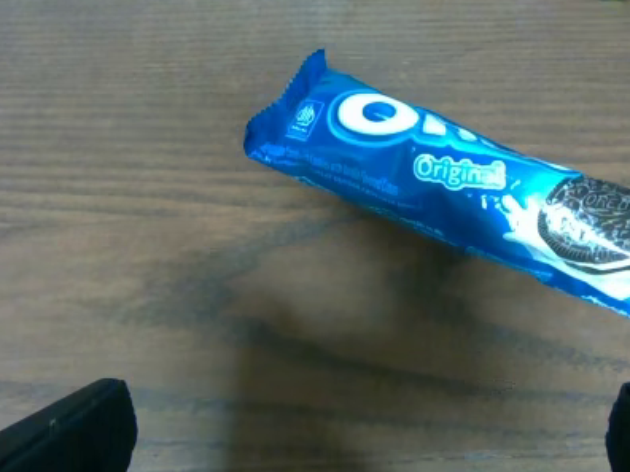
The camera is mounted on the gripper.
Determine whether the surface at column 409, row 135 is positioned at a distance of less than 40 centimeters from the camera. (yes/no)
Yes.
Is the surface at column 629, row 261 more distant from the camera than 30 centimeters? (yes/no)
No.
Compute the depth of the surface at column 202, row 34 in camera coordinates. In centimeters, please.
Somewhere near 25.8 centimeters.
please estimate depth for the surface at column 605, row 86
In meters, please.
0.225 meters, roughly.
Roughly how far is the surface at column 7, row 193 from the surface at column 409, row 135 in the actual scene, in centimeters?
approx 17.7 centimeters
